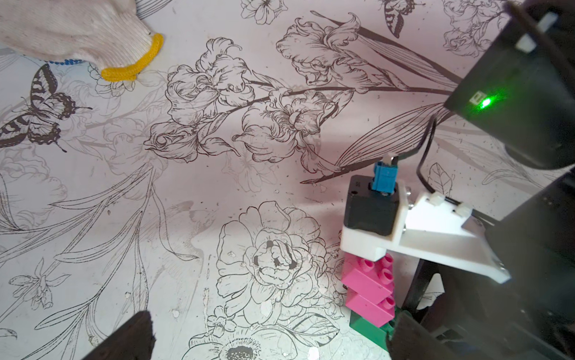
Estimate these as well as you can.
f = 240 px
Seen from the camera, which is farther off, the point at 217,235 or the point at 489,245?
It would be the point at 217,235.
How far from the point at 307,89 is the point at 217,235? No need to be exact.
I get 18 cm.
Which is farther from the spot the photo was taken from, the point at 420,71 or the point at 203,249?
I think the point at 420,71.
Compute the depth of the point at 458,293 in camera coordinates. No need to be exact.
Estimated at 15 cm.
